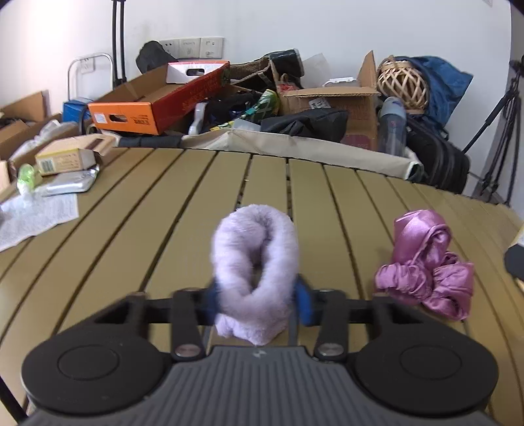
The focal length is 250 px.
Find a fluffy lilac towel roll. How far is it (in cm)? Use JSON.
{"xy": [255, 234], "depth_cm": 15.3}
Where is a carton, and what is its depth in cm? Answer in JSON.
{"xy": [148, 104], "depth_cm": 37.8}
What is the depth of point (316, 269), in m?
0.211
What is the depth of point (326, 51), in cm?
71.5
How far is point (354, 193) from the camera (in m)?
0.328
